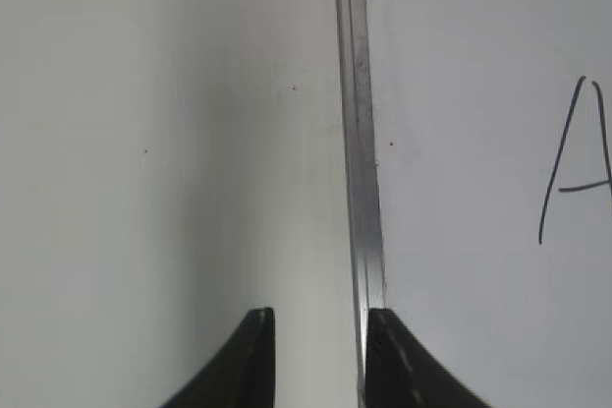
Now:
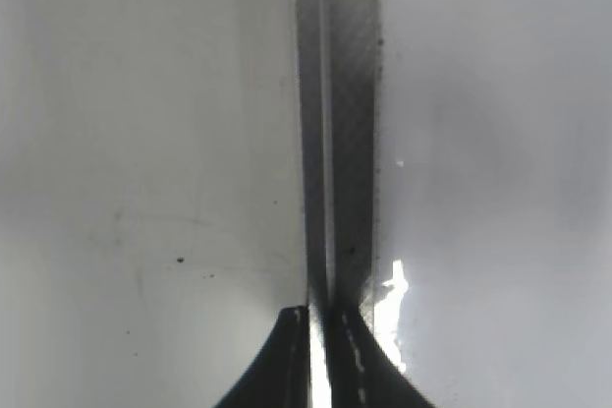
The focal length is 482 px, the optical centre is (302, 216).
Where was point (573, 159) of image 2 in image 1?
[434, 34]
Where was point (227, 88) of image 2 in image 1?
[318, 18]
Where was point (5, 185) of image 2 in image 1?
[240, 54]
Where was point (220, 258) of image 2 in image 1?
[313, 78]
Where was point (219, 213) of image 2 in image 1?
[313, 61]
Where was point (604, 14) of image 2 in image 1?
out of view
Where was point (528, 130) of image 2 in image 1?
[417, 25]
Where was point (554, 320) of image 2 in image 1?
[441, 96]
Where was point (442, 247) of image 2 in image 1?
[394, 67]
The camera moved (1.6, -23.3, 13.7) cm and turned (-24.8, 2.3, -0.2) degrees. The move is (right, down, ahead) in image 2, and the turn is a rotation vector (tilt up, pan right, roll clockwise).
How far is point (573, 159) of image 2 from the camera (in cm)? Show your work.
Same point in image 1: (434, 34)
Lens distortion: small
With the camera's turn undone = (434, 34) rotated by (24.8, -2.3, 0.2) degrees = (454, -269)
Shift in y = -269 - 159 = -428 px
Pixels from centre = -269 - 216 = -485 px
Depth = (focal length * move down - pixels from centre * move ahead) / shift = (482 * (-23.3) - (-485) * 13.7) / (-428) = (-11230.6 - (-6644.5)) / (-428) = -4586.1 / (-428) = 10.7 cm
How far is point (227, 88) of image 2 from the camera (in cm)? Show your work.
Same point in image 1: (318, 18)
Lens distortion: small
With the camera's turn undone = (318, 18) rotated by (24.8, -2.3, 0.2) degrees = (302, -303)
Shift in y = -303 - 88 = -391 px
Pixels from centre = -303 - 216 = -519 px
Depth = (focal length * move down - pixels from centre * move ahead) / shift = (482 * (-23.3) - (-519) * 13.7) / (-391) = (-11230.6 - (-7110.3)) / (-391) = -4120.3 / (-391) = 10.5 cm
